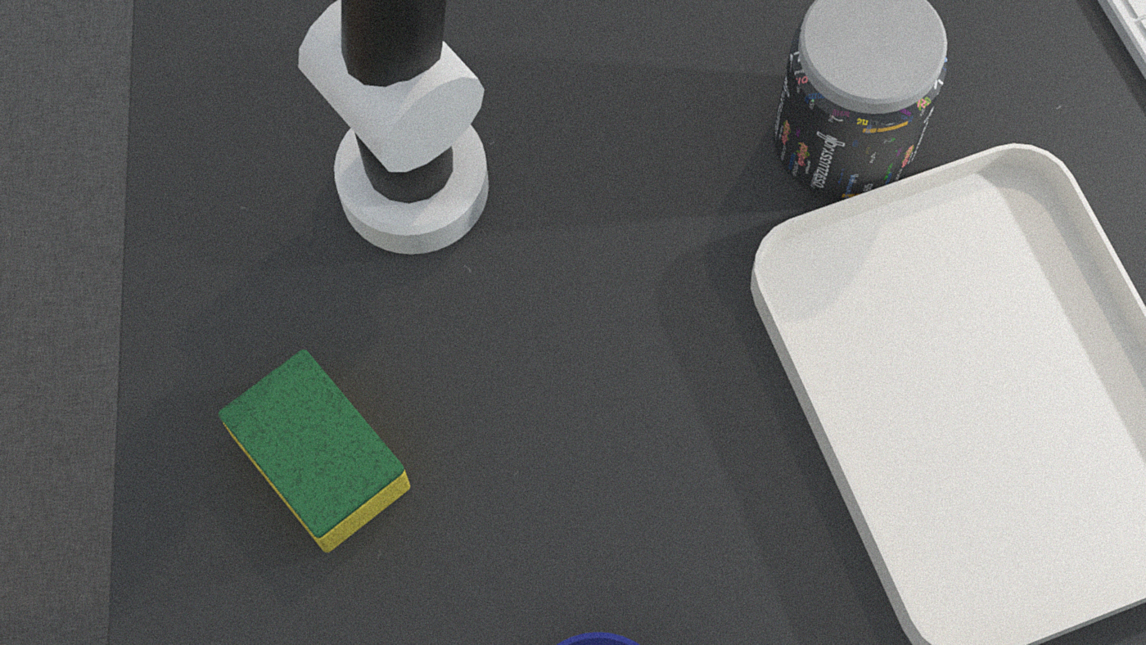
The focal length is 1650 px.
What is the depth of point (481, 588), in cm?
92.9
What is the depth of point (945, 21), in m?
1.066
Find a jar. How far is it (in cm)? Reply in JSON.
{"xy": [859, 93], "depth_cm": 90.9}
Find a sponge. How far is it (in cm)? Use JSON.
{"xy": [315, 450], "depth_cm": 92.1}
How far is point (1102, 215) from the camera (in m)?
1.013
